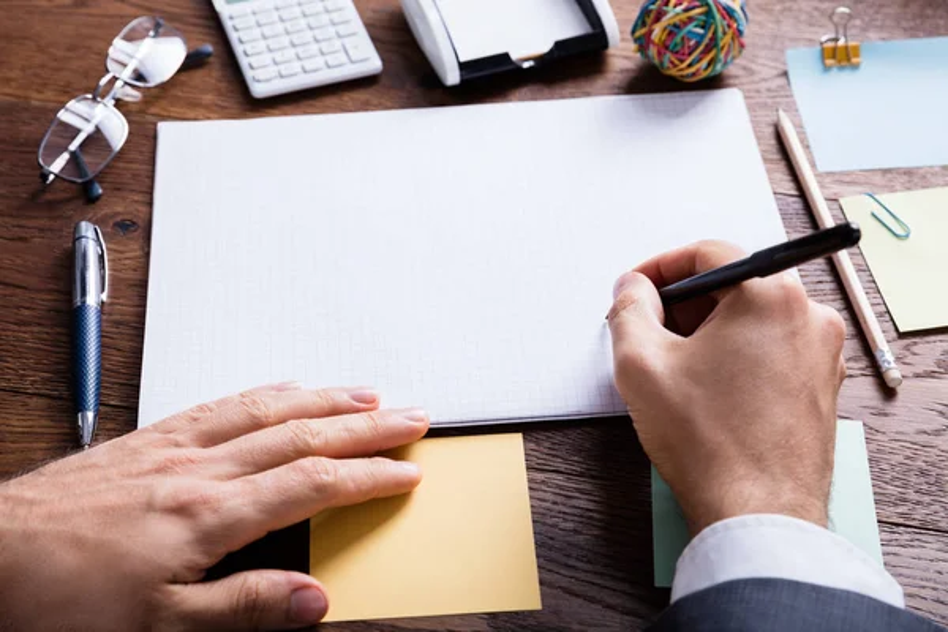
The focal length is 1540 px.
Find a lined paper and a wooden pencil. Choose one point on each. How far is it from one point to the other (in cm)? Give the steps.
Lined paper: pixel (433, 247), depth ≈ 74.3 cm
Wooden pencil: pixel (838, 258), depth ≈ 74.5 cm
Difference in the image plane ≈ 19.5 cm
Depth difference = 74.5 - 74.3 = 0.2 cm
Distance = sqrt(difference in the image plane^2 + depth difference^2) = sqrt(19.5^2 + 0.2^2) = 19.5 cm
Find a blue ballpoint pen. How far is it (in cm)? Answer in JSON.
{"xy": [89, 324], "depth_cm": 70.6}
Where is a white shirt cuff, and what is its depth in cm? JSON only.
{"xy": [779, 558], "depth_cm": 61.8}
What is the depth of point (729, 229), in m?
0.757
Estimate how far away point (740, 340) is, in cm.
66.8
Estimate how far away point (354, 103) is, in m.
0.806
